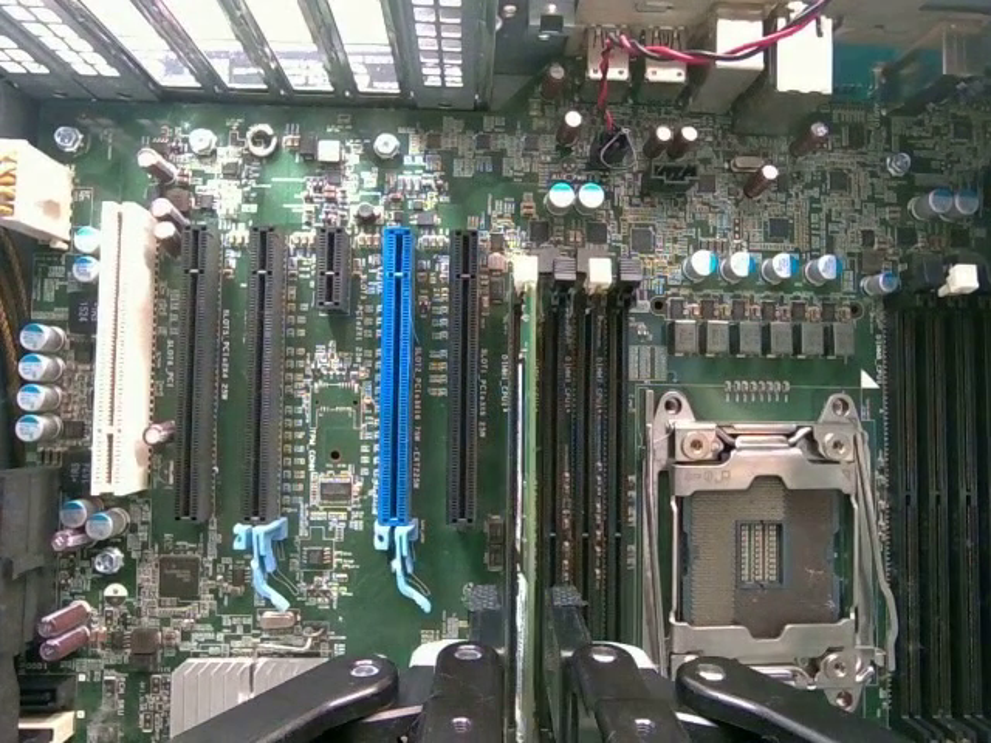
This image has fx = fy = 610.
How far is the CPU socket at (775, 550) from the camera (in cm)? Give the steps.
Real span: about 7.7 cm
Endpoints: (644, 548), (879, 552)
Apparent span = sqrt((879 - 644)^2 + (552 - 548)^2) = 235 px
Distance = focal length * real span / apparent span = 610 * 7.7 / 235 = 20.0 cm
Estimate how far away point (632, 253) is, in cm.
19.9
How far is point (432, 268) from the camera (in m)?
0.196
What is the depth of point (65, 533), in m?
0.177
